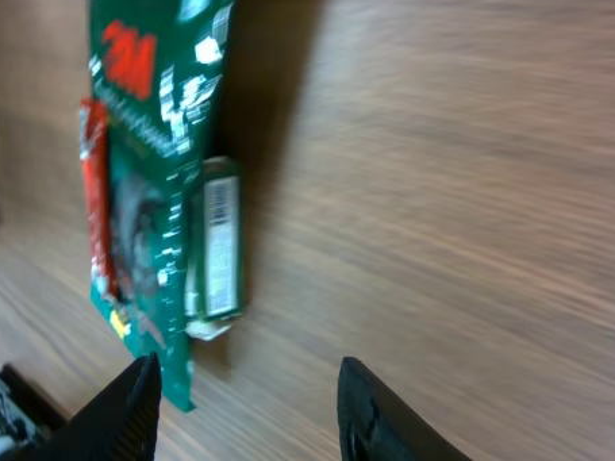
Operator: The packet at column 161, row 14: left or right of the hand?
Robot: Left.
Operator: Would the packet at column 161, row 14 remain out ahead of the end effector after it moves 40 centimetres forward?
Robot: Nope.
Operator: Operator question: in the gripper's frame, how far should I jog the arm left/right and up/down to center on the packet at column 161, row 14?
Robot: Left 4.1 centimetres and up 7.2 centimetres.
